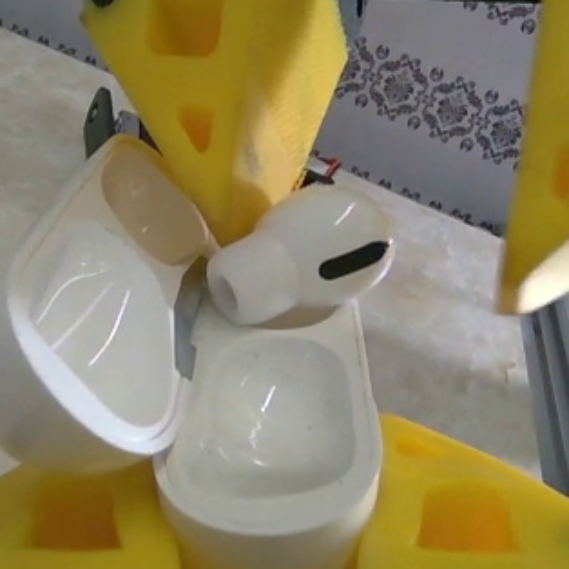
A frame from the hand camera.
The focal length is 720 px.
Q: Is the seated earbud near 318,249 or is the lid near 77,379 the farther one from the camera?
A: the seated earbud
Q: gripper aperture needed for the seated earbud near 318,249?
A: 1.4cm
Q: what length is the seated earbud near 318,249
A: 2.2cm
